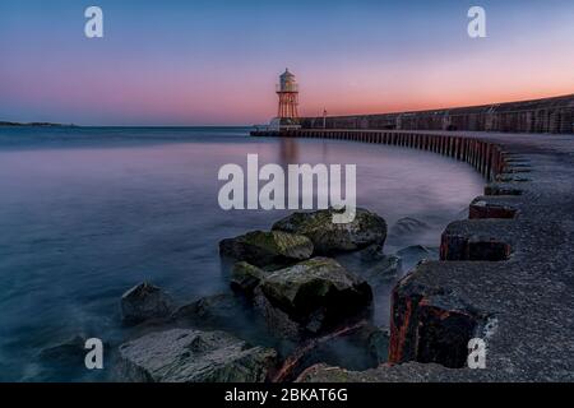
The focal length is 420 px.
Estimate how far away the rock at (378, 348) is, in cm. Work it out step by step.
Edge pixels: (379, 327), (377, 364)
Physical size ≈ 31.4 cm
Size in pixels = √((379 − 377)² + (364 − 327)²) = 37 px
Distance from the camera = focal length × physical size / size in pixels = 420 × 31.4 / 37 = 356.4 cm
